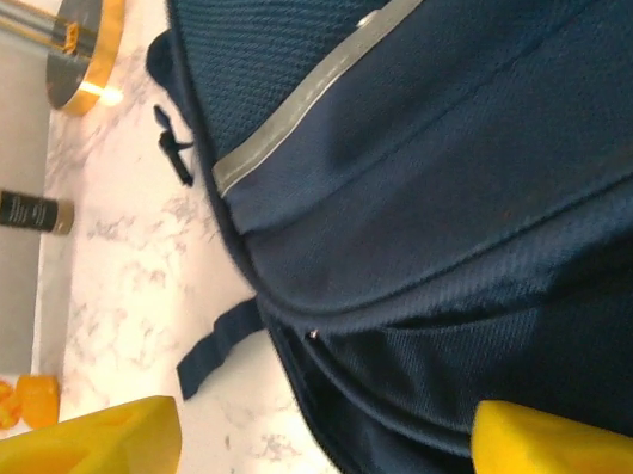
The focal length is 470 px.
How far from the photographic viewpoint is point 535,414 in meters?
0.08

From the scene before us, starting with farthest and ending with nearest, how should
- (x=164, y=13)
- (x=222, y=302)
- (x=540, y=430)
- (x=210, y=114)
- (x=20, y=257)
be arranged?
(x=20, y=257), (x=164, y=13), (x=222, y=302), (x=210, y=114), (x=540, y=430)

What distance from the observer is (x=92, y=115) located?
486mm

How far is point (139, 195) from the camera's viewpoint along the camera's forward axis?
0.39m

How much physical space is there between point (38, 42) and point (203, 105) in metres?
0.47

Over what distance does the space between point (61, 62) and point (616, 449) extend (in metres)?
0.59

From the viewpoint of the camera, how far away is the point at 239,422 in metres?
0.27

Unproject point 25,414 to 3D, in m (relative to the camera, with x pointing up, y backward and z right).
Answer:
(-0.164, -0.432, -0.268)

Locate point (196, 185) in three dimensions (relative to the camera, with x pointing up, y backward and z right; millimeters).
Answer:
(36, -333, -85)

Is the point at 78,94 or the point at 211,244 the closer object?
the point at 211,244

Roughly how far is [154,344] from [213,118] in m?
0.26

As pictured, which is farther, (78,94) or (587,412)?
(78,94)

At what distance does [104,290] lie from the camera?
0.42 m

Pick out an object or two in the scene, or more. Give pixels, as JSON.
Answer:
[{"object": "student bag", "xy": [480, 191]}]

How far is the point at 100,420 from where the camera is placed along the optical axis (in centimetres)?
7.6

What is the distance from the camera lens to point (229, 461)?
0.27 m

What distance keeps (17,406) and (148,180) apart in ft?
0.81

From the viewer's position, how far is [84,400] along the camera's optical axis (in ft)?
1.37
